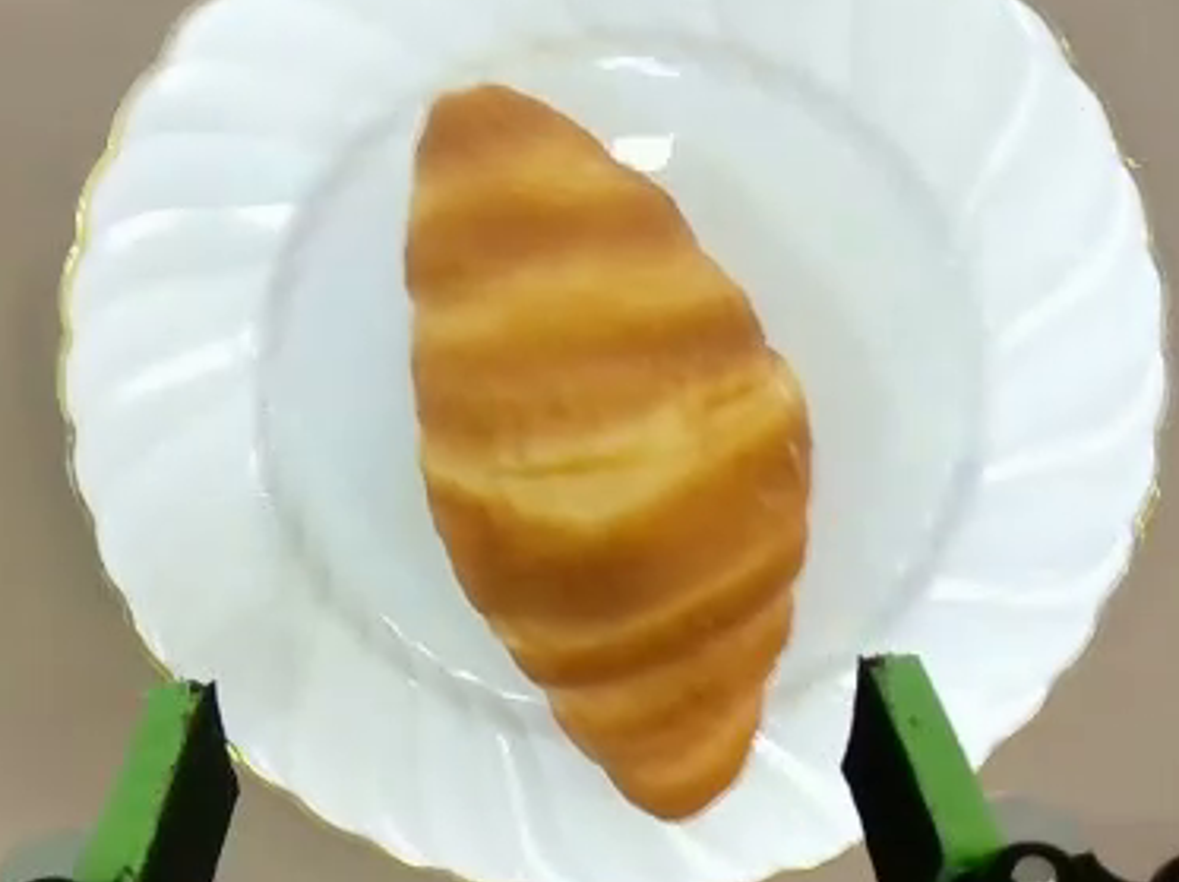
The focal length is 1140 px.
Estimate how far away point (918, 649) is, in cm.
22.4
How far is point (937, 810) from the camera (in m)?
0.10
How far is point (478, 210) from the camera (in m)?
0.19
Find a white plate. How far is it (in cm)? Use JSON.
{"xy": [956, 169], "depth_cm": 20.0}
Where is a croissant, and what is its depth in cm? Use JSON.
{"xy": [605, 428], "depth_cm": 18.1}
